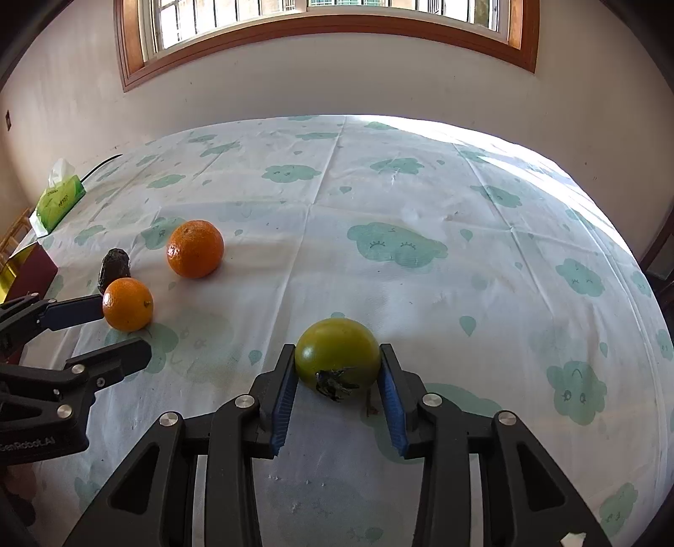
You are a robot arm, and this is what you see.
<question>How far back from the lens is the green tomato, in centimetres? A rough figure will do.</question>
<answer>about 10 cm</answer>
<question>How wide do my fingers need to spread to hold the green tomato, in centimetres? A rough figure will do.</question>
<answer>about 4 cm</answer>
